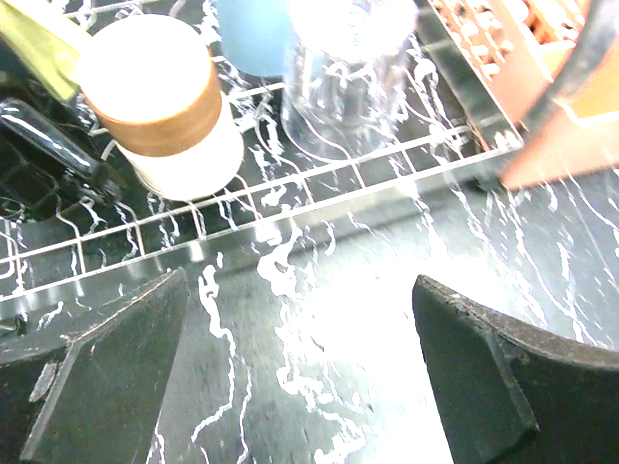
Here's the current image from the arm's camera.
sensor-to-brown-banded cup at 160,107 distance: 7.2 in
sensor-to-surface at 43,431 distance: 2.7 in
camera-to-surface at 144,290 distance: 4.7 in
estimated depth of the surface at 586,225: 12.0 in
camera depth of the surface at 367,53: 7.5 in
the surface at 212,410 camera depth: 10.0 in
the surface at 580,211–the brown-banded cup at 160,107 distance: 12.9 in
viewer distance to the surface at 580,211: 12.2 in
